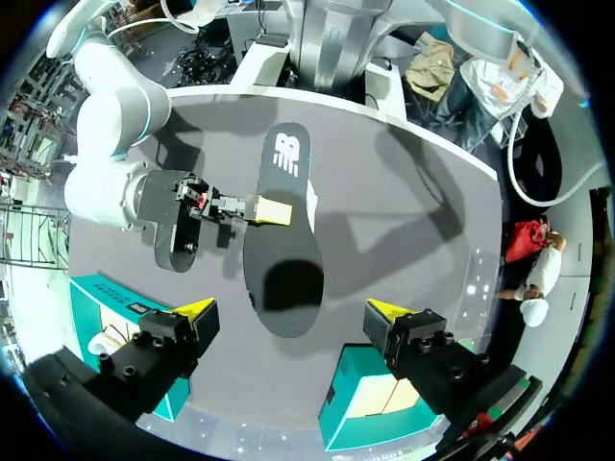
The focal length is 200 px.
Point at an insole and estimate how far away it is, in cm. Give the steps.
Pixel: (283, 231)
Opposite edges: (244, 234), (313, 227)
Size in pixels = sqrt((313 - 244)**2 + (234 - 227)**2) = 69 px
True size ~ 7.6 cm
Depth = focal length * true size / size in pixels = 200 * 7.6 / 69 = 22.0 cm
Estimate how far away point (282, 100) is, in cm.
48.1
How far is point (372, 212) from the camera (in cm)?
47.0
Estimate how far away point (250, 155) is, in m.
0.46
